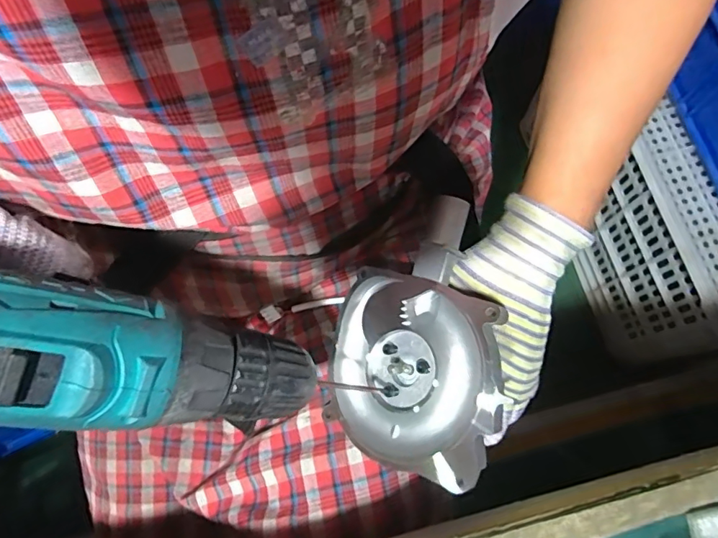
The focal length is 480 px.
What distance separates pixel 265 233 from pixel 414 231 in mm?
119

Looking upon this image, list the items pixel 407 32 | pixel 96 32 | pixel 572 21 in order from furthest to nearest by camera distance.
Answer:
1. pixel 572 21
2. pixel 407 32
3. pixel 96 32

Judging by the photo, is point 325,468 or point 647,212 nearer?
point 325,468

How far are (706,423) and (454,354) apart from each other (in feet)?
2.635

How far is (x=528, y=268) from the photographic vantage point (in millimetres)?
284

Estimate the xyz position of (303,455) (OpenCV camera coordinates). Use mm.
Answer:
(-35, 117, 298)

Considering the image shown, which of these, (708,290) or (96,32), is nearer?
(96,32)

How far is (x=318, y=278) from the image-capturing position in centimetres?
34.0

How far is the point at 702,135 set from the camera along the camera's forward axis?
0.704m

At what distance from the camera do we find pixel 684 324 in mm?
719

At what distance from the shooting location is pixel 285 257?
311 millimetres

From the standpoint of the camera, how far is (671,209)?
686 millimetres

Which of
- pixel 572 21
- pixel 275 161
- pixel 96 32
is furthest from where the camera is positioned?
pixel 572 21

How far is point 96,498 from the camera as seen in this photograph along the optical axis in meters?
0.370

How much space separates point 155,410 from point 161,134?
102 mm

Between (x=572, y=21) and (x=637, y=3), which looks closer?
(x=637, y=3)

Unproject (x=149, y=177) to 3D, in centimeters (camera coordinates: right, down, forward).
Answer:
(-9.0, -3.9, 20.4)

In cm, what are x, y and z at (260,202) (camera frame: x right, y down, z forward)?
(-4.8, -3.2, 23.0)

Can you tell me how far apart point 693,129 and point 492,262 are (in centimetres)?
62.8

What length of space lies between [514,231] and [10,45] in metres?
0.248

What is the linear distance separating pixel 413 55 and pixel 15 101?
14.0 centimetres

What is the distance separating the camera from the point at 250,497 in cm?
31.1

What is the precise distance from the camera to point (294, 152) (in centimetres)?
20.5
